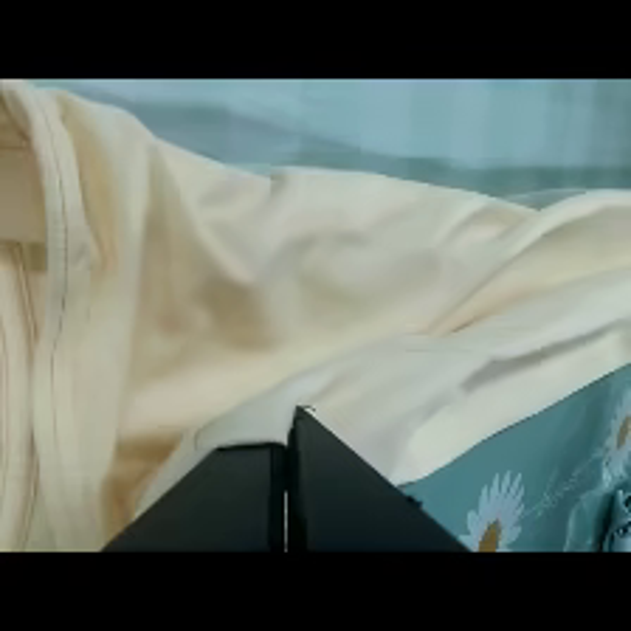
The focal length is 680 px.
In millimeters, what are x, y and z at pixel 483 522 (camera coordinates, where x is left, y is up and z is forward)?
(-142, -148, 509)

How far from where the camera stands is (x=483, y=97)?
381 mm

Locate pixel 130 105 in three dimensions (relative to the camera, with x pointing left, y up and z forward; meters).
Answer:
(0.054, 0.073, 0.223)

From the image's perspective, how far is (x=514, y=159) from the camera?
1.383 ft

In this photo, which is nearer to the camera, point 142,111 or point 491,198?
point 142,111

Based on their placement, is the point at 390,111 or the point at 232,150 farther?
the point at 390,111

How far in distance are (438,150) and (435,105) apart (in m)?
0.023

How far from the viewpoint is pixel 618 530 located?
0.755 metres

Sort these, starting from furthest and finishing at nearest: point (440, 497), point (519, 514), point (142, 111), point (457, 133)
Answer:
point (519, 514) > point (440, 497) > point (457, 133) > point (142, 111)

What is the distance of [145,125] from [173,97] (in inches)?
0.61

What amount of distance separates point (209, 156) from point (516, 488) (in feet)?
1.340

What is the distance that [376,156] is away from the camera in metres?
0.322

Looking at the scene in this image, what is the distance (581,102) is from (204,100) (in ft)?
1.114

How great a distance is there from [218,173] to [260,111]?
0.110ft

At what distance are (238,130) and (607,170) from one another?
391 millimetres

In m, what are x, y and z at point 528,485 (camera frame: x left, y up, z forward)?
(-0.194, -0.132, 0.559)

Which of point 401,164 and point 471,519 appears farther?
point 471,519

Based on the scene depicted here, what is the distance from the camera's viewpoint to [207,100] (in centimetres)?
24.5

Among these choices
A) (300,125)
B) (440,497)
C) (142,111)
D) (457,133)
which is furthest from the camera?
(440,497)

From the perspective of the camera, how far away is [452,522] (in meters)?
0.468

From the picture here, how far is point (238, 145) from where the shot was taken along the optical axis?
0.851 ft

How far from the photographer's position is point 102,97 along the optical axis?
215mm

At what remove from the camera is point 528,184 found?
443 mm
